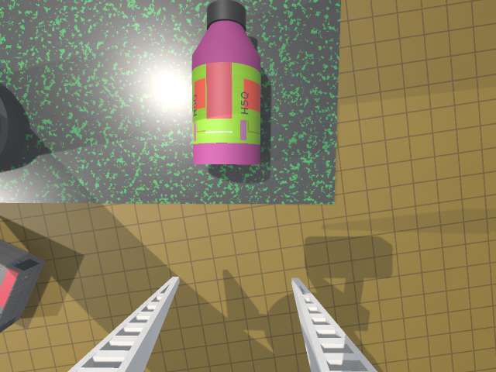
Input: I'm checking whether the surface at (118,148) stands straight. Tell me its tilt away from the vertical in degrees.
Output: 90
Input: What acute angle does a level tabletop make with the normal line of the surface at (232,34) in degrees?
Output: 56
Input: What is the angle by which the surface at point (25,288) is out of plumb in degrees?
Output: 0
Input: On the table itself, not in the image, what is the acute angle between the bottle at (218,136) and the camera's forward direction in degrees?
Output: 2
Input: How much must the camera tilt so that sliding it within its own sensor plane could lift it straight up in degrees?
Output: 85
